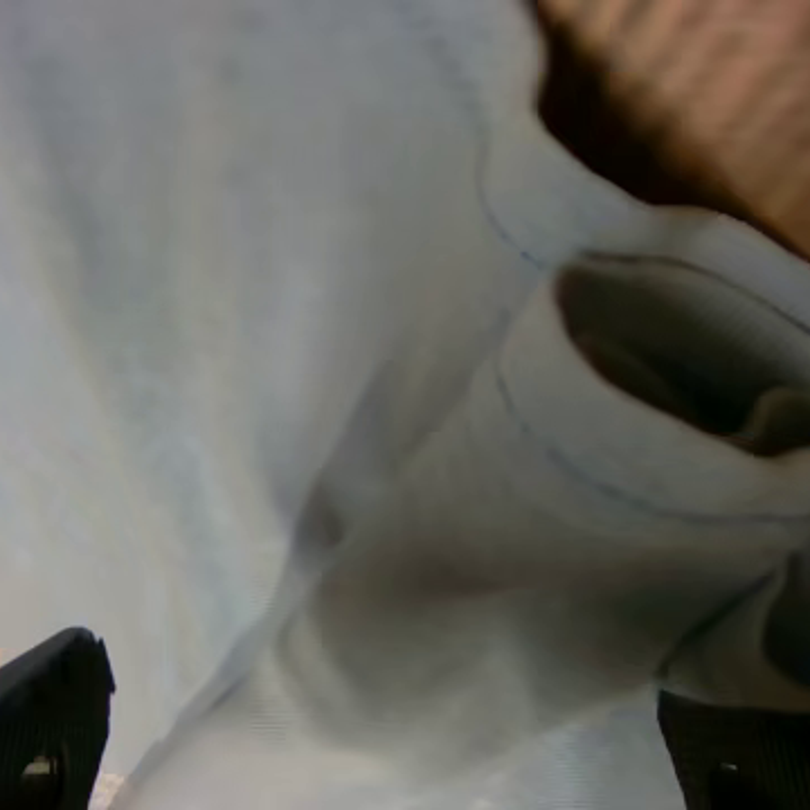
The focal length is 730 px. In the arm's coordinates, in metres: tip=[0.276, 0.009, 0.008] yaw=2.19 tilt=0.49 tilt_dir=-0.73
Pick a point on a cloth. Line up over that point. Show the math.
Cloth: pixel (196, 356)
Going straight down, the gripper lands at: (446, 578)
Offset right in the image ~ -0.050 m
Offset up in the image ~ 0.023 m
Image right, in the arm's axes = (cos(yaw), sin(yaw)) = (cos(2.19), sin(2.19)) = (-0.580, 0.814)
Image up, in the arm's axes = (-sin(yaw), cos(yaw)) = (-0.814, -0.580)
Move = offset right * image right + offset up * image up = -0.050 * (-0.580, 0.814) + 0.023 * (-0.814, -0.580) = (0.010, -0.054) m
Target = tip + move = (0.276, 0.009) + (0.010, -0.054) = (0.286, -0.045) m
Distance to move = sqrt(0.010**2 + (-0.054)**2) = 0.055 m
Lined up to begin with (within 0.02 m)? 0.055 >= 0.02, so no
